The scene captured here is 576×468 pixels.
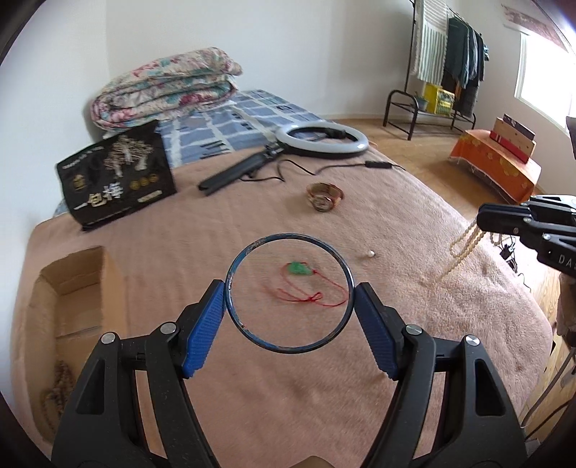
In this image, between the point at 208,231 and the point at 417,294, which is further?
the point at 208,231

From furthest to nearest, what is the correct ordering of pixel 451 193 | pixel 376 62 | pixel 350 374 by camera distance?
pixel 376 62 → pixel 451 193 → pixel 350 374

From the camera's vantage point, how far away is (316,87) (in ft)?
4.89

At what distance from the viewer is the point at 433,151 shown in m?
1.41

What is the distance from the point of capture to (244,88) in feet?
4.24

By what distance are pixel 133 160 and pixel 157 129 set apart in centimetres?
7.0

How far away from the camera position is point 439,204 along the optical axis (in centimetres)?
38.2

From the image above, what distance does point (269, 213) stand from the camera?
350 millimetres

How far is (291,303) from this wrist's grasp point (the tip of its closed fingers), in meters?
0.12

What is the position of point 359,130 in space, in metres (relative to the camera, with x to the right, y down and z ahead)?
(0.559, -0.771, 1.583)

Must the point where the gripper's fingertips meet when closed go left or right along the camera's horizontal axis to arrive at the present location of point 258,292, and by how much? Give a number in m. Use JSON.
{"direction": "left", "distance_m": 0.036}

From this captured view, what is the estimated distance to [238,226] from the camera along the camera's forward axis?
32.8cm

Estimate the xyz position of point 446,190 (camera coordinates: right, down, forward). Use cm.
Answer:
(87.9, -20.4, 100.8)

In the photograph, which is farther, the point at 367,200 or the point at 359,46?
the point at 359,46

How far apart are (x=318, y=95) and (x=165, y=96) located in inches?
47.68

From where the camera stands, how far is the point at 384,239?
311 millimetres

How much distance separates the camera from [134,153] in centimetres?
30.8

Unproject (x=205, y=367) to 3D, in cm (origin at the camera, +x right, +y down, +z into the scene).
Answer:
(-8.4, 14.1, 18.0)

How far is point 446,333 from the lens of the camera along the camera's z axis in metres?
0.20

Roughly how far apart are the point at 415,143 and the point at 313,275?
172.8 centimetres

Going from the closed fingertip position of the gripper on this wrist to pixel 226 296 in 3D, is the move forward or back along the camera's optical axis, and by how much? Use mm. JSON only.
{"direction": "back", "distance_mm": 22}

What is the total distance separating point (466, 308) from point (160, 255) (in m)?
0.44

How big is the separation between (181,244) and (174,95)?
871 mm

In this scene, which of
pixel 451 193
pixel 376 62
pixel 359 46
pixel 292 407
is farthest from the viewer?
pixel 376 62

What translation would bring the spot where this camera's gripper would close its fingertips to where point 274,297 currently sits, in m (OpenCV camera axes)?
(-0.017, 0.045, 0.113)

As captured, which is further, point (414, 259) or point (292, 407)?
point (414, 259)

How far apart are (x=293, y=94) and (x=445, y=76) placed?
66.25 inches
